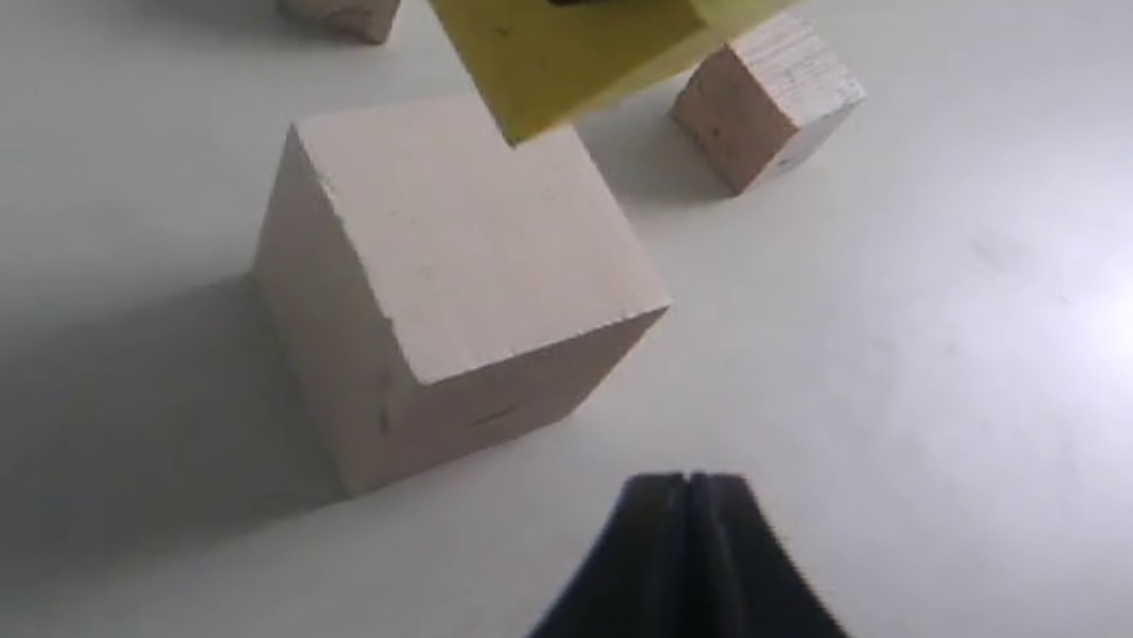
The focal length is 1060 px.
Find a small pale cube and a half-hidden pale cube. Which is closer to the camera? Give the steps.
Small pale cube: pixel (772, 93), depth ≈ 41.4 cm
Half-hidden pale cube: pixel (457, 281), depth ≈ 26.9 cm
Compare the depths: 26.9 < 41.4
Closer to the camera: half-hidden pale cube
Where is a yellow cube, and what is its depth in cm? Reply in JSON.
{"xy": [543, 61], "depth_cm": 19.0}
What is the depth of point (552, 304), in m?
0.28
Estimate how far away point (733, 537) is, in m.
0.10
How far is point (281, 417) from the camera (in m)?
0.31
